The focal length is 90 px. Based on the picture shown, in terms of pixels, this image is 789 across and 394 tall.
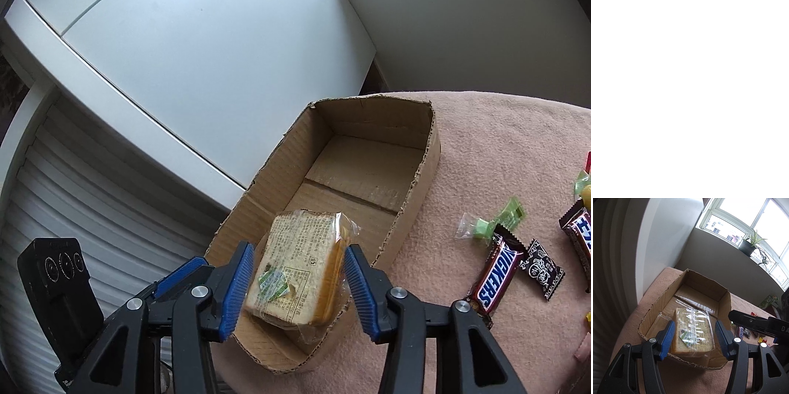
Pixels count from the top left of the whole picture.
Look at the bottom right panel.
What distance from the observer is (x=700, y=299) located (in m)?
0.309

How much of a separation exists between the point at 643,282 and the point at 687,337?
0.584 feet

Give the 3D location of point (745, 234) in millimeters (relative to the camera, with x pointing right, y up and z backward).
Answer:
(872, 1022, -1072)

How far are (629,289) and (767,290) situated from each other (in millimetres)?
1235

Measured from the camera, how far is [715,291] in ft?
1.059

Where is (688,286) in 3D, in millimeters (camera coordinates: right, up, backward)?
(-10, 33, -333)

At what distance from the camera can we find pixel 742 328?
0.862 feet

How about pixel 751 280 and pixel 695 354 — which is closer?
pixel 695 354

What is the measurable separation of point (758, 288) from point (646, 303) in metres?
1.077

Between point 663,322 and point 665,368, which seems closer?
point 665,368

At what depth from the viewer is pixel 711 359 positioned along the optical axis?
6.74 inches

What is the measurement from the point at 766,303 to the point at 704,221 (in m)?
1.433

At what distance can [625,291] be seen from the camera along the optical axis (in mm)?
187

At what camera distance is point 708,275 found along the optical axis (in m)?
0.854

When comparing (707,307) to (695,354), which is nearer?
(695,354)

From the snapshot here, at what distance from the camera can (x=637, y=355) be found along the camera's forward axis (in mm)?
62

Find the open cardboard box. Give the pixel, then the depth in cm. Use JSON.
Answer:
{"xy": [706, 287], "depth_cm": 32.4}

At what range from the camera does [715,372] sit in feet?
0.509
